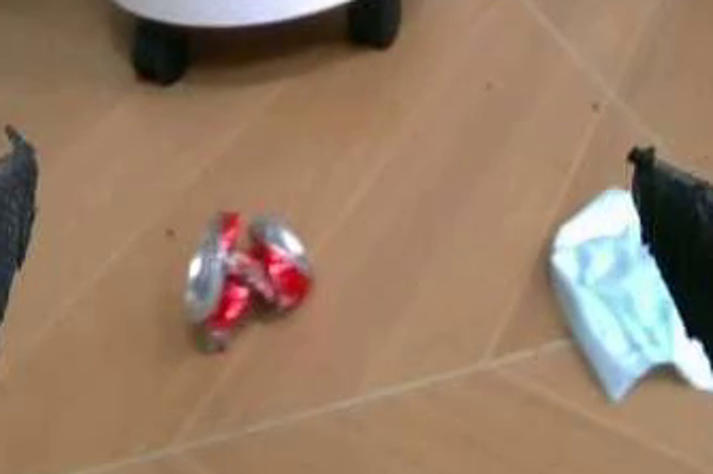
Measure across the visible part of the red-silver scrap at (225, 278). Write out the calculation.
Actual size: about 8.9 cm
Edge pixels: (184, 301), (298, 239)
Size in pixels = sqrt((298 - 184)^2 + (301 - 239)^2) = 130 px
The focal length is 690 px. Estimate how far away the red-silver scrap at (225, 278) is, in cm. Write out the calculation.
Distance = focal length * actual size / size in pixels = 690 * 8.9 / 130 = 47.2 cm
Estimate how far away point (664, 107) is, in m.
0.595
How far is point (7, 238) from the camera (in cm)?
11.5
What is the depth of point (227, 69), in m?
0.741
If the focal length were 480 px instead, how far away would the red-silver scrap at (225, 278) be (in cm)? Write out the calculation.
Distance = focal length * actual size / size in pixels = 480 * 8.9 / 130 = 32.9 cm
